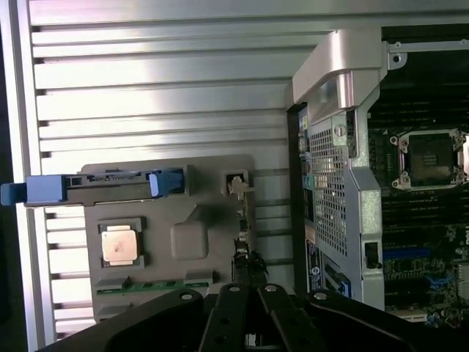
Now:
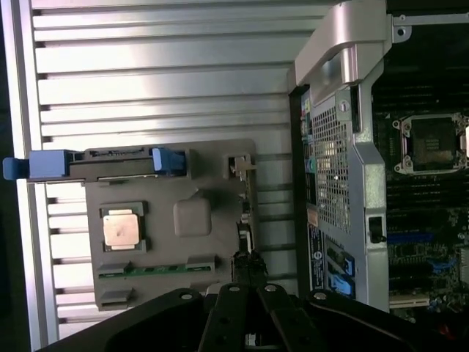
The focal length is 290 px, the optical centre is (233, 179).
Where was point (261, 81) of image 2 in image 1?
[259, 96]
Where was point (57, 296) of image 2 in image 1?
[55, 311]
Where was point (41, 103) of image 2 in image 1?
[40, 119]
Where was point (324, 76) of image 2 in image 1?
[321, 94]
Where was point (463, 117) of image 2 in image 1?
[460, 133]
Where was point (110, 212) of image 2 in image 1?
[108, 228]
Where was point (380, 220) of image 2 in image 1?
[376, 245]
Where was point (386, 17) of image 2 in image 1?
[382, 45]
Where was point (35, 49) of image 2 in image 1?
[34, 65]
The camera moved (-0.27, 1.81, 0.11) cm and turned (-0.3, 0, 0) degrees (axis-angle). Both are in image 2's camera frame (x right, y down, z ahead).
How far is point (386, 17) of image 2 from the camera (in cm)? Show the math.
Same point in image 1: (382, 45)
Lens distortion: small
Without the rotation = (382, 45) rotated by (0.3, 0, 0) degrees = (382, 43)
Disparity in y = 43 - 17 = 26 px
Pixels from centre = 43 - 179 = -136 px
Depth = (focal length · move down - pixels from centre · move ahead) / disparity = (290 · 1.81 - (-136) · 0.11) / 26 = (524.9 - (-14.96)) / 26 = 539.86 / 26 = 20.8 cm
